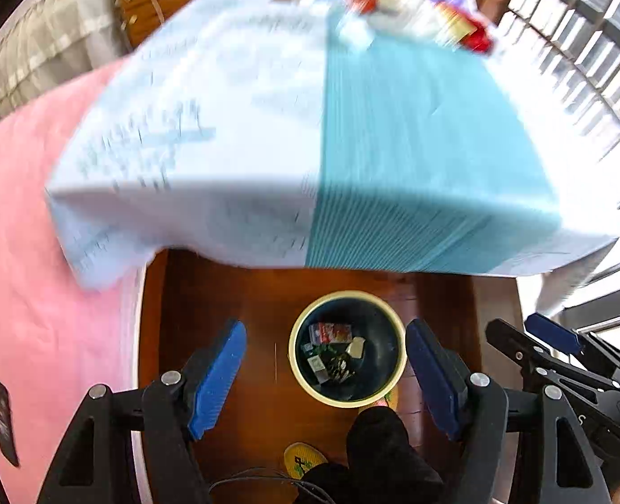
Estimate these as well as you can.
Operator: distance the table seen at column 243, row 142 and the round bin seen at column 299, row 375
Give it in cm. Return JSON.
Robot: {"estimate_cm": 44}
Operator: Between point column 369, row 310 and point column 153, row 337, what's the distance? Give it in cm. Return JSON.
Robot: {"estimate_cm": 51}
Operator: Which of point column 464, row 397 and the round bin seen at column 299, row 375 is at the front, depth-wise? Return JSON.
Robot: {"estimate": "point column 464, row 397"}
